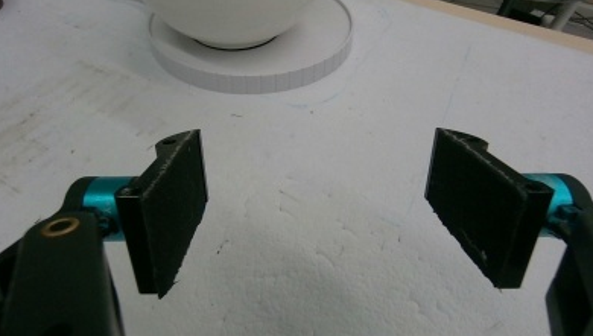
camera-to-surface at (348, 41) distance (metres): 0.256
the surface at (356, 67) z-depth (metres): 0.252
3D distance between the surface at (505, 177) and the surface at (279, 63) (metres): 0.180
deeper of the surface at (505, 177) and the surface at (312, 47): surface at (312, 47)
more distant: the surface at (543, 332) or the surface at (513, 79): surface at (513, 79)
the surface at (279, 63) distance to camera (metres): 0.231
